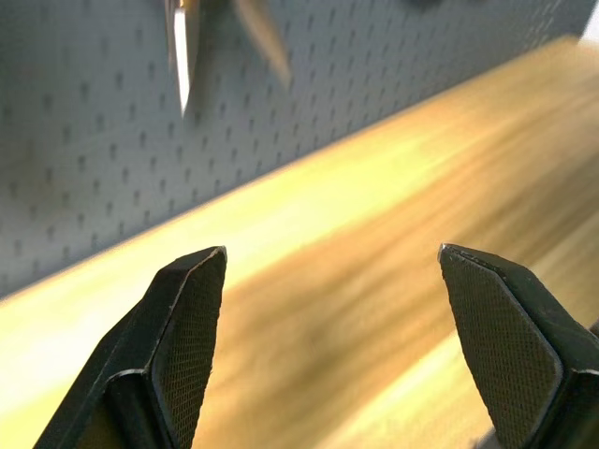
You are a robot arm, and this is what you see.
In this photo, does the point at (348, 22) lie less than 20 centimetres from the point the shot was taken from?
no
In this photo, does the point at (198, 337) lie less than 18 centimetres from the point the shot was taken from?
yes
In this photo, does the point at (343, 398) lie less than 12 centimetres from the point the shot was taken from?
no
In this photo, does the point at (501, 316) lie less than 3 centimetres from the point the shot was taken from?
no
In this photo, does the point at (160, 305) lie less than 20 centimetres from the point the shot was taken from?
yes
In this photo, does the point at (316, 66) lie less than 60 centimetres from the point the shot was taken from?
yes
